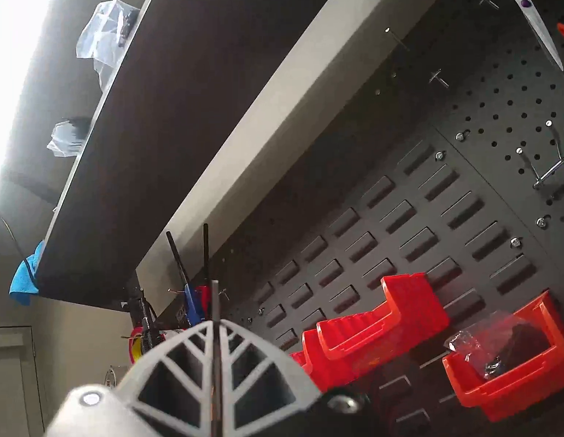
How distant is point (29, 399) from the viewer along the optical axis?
1.86m

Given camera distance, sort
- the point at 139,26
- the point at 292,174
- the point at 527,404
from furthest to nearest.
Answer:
the point at 292,174
the point at 139,26
the point at 527,404

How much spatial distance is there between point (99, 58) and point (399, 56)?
19.36 inches

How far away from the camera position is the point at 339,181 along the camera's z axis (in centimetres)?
61.5

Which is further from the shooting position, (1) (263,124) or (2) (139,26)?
(1) (263,124)

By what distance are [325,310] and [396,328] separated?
0.810ft

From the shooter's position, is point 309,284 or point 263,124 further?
point 263,124

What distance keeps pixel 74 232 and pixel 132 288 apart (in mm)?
370

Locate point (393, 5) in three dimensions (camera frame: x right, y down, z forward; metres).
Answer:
(0.230, -0.421, 0.700)

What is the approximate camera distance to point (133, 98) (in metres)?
0.60

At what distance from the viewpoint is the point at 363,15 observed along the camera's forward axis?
0.75 m

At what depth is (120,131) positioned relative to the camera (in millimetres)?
642

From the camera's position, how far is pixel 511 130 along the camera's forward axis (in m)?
0.45

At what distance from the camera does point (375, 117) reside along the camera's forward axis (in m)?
0.58

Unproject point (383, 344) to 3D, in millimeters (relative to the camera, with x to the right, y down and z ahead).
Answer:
(109, 130, 376)

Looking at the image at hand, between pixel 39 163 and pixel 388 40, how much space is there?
5.854 ft

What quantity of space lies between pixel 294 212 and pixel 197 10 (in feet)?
1.25

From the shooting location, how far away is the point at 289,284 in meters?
0.66

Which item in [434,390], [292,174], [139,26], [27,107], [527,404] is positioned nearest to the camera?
[527,404]

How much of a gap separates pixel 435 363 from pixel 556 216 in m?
0.24

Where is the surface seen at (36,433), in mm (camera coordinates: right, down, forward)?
(-1472, 1338, 1772)

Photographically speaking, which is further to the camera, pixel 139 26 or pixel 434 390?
pixel 139 26

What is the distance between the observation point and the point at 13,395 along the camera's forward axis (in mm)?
1808
